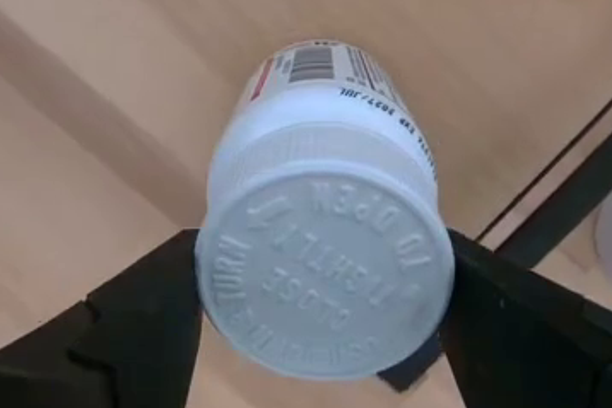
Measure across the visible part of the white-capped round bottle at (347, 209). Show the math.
Real size ≈ 3.6 cm
Edges: (209, 209), (436, 209)
Size in pixels = 436 − 209 = 227 px
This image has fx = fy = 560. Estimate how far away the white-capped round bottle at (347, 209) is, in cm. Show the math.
Depth = focal length × real size ÷ size in pixels = 560 × 3.6 ÷ 227 = 8.9 cm
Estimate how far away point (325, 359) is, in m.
0.096
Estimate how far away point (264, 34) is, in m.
0.184
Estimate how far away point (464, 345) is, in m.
0.090
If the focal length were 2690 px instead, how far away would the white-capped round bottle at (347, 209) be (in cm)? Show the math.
Depth = focal length × real size ÷ size in pixels = 2690 × 3.6 ÷ 227 = 42.7 cm
